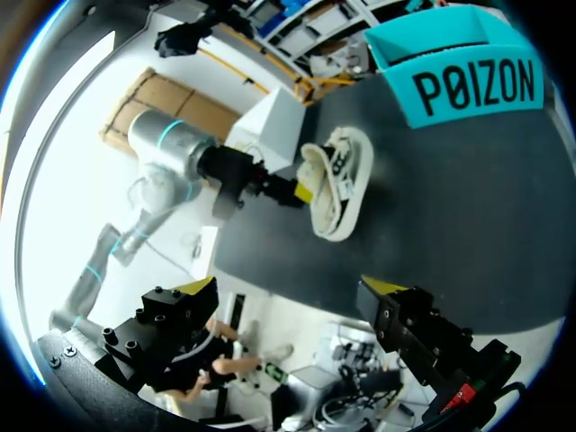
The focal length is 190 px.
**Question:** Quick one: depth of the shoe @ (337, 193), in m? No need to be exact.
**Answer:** Roughly 0.33 m.

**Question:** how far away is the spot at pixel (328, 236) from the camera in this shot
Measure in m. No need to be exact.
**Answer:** Roughly 0.35 m.

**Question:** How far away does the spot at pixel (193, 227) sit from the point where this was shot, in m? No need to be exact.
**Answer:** Roughly 1.50 m.

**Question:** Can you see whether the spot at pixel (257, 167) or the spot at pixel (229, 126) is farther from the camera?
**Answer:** The spot at pixel (229, 126).

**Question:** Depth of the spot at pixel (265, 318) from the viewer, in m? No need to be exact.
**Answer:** Roughly 1.46 m.

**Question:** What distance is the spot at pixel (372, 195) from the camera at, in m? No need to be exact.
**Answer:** Roughly 0.35 m.

